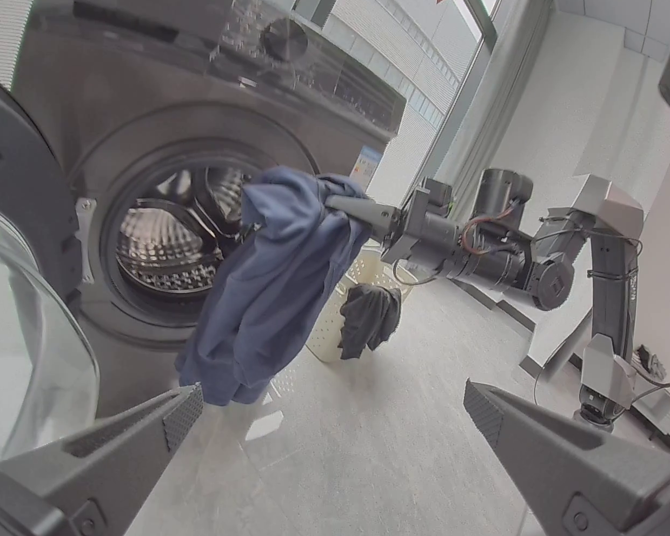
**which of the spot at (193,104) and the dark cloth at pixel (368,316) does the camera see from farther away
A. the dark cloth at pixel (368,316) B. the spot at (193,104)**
A

